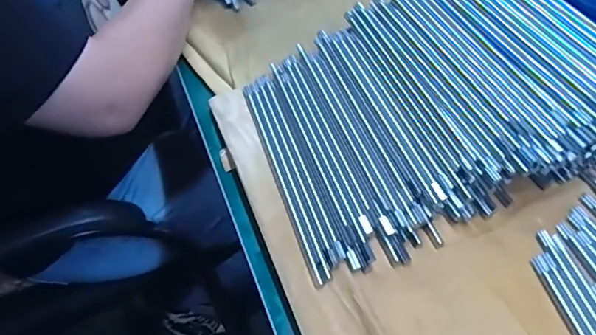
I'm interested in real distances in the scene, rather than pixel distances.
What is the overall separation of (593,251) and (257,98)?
0.334 metres

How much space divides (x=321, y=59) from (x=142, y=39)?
18.7cm

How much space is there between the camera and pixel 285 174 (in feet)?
1.476

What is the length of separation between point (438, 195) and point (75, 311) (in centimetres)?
61.5

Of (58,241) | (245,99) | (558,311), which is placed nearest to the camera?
(558,311)

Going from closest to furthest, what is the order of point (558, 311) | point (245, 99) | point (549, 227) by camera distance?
point (558, 311), point (549, 227), point (245, 99)

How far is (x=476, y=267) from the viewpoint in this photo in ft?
1.284

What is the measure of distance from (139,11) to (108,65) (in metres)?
0.079

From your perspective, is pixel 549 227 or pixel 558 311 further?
pixel 549 227

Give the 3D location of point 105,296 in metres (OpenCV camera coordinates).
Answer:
(-0.296, 0.200, 0.755)

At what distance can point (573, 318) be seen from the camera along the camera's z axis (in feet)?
1.181

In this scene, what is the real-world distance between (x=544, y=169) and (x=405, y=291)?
15.0cm

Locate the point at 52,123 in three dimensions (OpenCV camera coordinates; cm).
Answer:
(-22.5, -4.0, 44.9)

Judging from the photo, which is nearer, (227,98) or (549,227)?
(549,227)

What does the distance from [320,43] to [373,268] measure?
0.263m

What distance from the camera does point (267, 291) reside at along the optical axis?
1.300 ft

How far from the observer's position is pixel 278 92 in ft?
1.689

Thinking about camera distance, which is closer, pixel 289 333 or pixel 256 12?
pixel 289 333

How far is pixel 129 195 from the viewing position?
681 millimetres

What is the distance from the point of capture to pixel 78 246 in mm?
672

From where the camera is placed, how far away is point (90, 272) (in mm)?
723

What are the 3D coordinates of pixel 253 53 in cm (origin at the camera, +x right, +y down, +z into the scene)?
(-5.3, -13.5, 58.1)

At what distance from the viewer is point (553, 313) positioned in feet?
1.193
